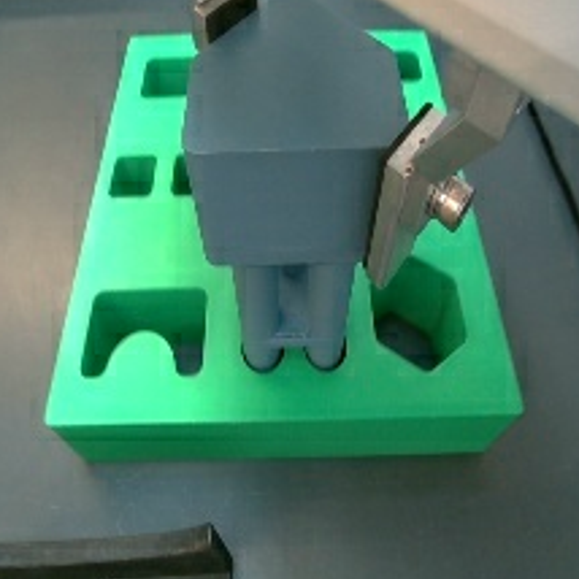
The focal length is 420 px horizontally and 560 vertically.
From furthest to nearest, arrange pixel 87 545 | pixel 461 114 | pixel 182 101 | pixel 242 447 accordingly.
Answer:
1. pixel 182 101
2. pixel 242 447
3. pixel 87 545
4. pixel 461 114

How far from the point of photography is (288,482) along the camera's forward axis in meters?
0.238

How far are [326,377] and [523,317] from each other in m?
0.155

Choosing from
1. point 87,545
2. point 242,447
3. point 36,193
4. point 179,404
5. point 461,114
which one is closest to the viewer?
point 461,114

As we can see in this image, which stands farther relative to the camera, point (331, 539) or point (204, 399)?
point (331, 539)

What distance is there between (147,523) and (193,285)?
99 mm

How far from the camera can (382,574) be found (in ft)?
0.724

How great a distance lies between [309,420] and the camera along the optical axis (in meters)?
0.203

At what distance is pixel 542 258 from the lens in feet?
0.983

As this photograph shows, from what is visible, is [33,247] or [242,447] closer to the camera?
[242,447]

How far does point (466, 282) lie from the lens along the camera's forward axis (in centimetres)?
23.3

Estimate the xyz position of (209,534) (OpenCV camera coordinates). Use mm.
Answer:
(-31, 72, 166)

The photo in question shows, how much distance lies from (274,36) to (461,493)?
0.670ft

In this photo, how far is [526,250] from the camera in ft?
0.992

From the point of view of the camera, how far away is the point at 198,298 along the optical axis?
235mm

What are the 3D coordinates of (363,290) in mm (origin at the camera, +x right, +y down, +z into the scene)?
(40, 0, 229)

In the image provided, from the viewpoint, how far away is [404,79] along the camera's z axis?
330 mm

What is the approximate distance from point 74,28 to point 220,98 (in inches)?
14.86

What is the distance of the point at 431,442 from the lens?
0.750 feet

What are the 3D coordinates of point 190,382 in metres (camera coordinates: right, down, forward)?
(-0.049, 0.034, 0.208)

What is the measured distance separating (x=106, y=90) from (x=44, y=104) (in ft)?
0.178

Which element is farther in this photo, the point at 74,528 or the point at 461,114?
the point at 74,528

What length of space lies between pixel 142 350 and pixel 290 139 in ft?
0.450
